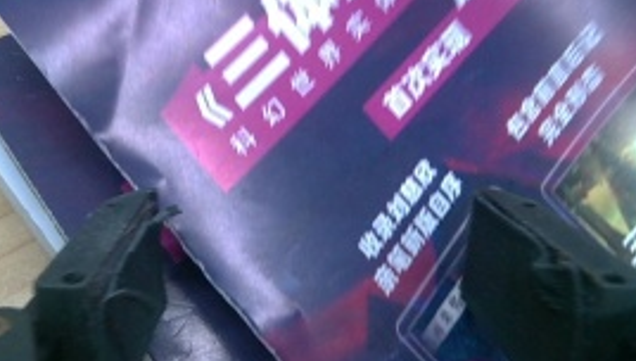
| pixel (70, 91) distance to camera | 0.111 meters |
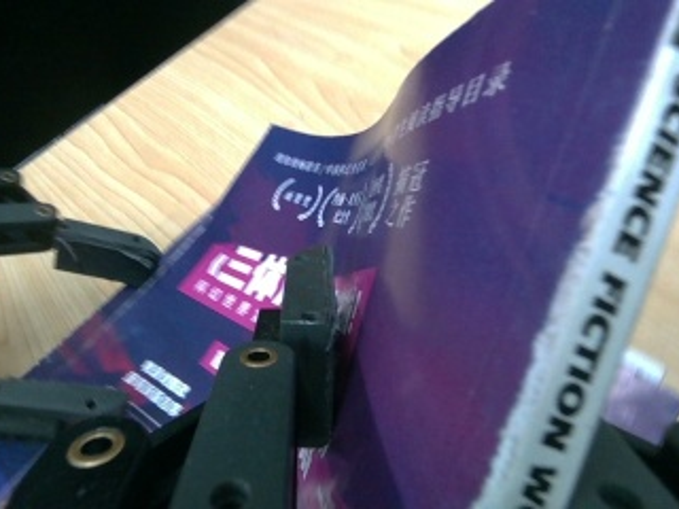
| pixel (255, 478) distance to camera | 0.051 meters |
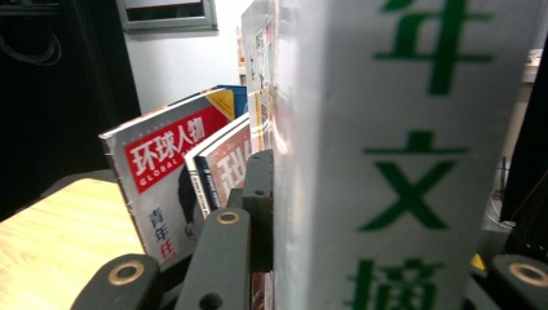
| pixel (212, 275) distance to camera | 0.061 meters |
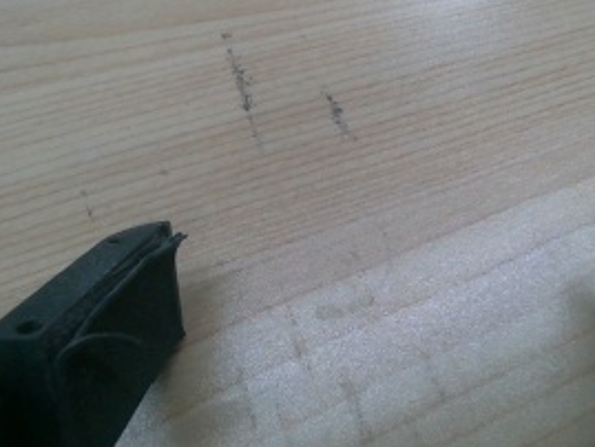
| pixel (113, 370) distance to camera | 0.071 meters |
